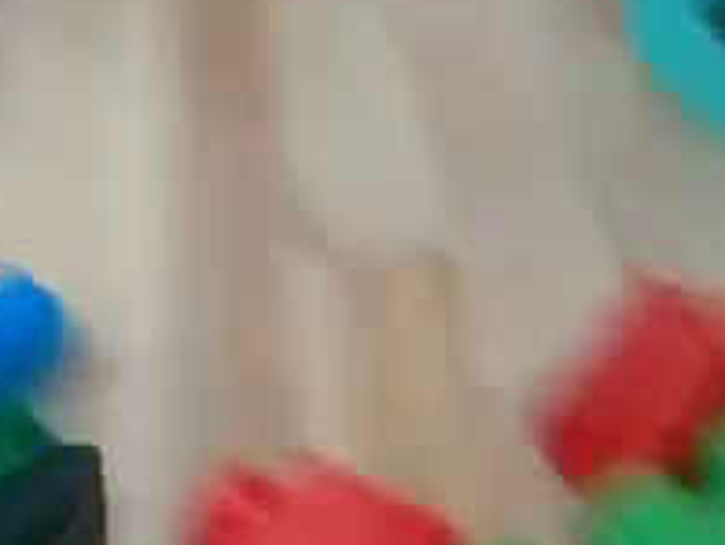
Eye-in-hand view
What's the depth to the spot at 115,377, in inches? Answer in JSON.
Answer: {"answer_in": 12.7}
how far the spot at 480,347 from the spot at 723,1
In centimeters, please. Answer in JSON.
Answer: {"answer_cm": 12.0}
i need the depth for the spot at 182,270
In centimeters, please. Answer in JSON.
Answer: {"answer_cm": 34.9}
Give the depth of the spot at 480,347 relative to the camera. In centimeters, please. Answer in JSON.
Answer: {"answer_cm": 31.2}
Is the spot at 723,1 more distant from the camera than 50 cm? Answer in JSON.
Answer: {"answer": false}
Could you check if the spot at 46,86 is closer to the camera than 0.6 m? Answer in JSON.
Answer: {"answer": true}
